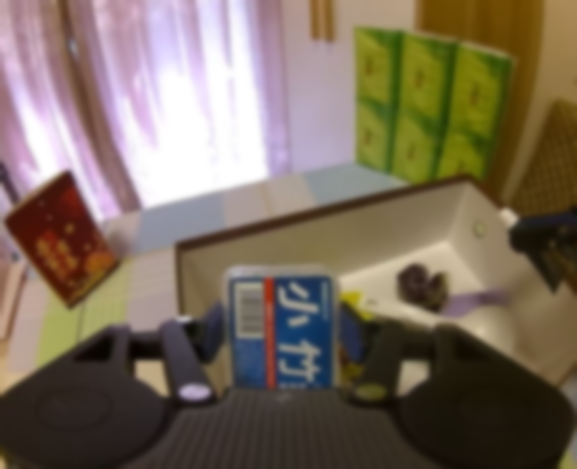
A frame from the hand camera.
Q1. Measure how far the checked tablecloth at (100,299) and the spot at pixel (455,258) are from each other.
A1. 19.2 inches

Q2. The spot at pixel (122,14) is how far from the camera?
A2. 31.0 inches

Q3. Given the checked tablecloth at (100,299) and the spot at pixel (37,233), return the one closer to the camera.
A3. the spot at pixel (37,233)

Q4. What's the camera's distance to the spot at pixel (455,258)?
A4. 14.4 inches

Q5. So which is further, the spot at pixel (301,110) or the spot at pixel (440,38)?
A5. the spot at pixel (301,110)

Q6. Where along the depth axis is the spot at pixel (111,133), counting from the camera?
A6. 40.4 inches

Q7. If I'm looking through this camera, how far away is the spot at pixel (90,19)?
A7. 27.8 inches

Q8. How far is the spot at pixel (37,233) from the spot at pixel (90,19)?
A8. 40.5 inches

